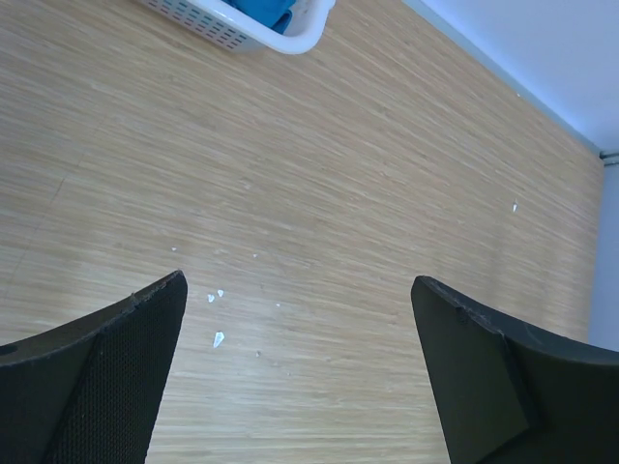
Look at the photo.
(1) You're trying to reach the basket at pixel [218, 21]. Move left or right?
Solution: Left.
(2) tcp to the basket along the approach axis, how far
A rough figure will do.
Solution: Around 24 cm.
